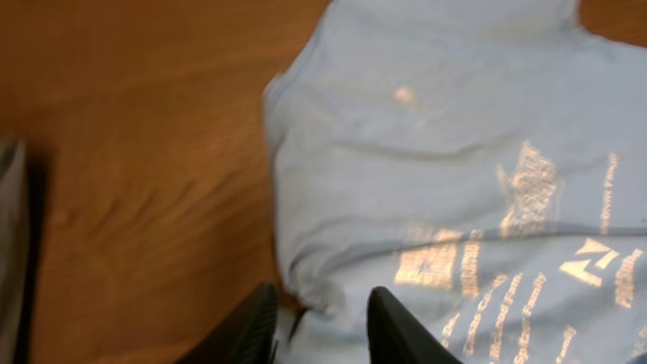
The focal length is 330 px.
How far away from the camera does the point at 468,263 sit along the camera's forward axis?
287 mm

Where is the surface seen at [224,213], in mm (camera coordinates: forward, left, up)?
(273, 83, -26)

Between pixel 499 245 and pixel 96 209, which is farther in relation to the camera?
pixel 499 245

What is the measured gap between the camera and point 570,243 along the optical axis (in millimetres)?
296

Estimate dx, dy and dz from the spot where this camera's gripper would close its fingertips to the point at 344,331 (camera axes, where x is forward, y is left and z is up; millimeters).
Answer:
(179, -17, -91)

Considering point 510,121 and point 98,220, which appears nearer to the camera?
point 98,220

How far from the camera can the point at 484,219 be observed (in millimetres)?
291

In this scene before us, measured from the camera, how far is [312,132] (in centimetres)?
28.4

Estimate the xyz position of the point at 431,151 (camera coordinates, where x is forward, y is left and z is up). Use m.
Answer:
(0.291, -0.095, 0.028)

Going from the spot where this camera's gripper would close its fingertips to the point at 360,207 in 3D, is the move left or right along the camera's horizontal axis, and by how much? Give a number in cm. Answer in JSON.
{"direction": "right", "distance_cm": 3.2}

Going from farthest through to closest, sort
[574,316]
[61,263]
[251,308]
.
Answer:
[574,316], [61,263], [251,308]

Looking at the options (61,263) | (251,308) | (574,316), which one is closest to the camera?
(251,308)

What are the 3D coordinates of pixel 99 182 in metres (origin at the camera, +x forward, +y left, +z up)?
(0.267, 0.184, 0.000)

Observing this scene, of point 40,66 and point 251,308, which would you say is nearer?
point 251,308

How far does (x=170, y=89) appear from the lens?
0.908 feet

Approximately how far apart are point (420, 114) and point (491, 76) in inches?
3.11

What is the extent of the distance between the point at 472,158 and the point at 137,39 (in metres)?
0.309

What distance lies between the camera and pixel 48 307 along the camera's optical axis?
25.7 cm

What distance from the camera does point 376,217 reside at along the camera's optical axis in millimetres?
283

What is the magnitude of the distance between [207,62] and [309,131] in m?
0.106

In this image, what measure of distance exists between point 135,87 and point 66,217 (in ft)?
0.395

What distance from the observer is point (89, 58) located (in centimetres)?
27.3

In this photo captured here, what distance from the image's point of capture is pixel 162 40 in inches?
10.99

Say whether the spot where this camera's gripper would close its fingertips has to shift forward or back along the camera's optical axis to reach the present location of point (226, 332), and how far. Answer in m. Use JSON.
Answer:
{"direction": "back", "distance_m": 0.031}

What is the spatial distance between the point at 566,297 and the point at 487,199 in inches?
4.48

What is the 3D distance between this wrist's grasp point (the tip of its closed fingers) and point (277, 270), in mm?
187

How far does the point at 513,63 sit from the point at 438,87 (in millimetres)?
77
